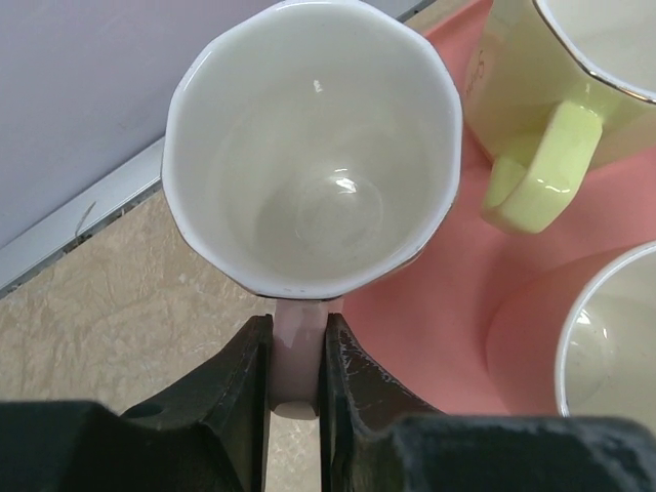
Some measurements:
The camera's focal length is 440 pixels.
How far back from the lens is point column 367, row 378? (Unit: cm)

~8.9 cm

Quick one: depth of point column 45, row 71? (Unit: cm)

~17.9 cm

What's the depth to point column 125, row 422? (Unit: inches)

~1.6 in

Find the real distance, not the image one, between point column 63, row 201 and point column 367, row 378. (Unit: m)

~0.237 m

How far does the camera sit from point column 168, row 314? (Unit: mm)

~230 mm

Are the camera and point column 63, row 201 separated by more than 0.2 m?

yep

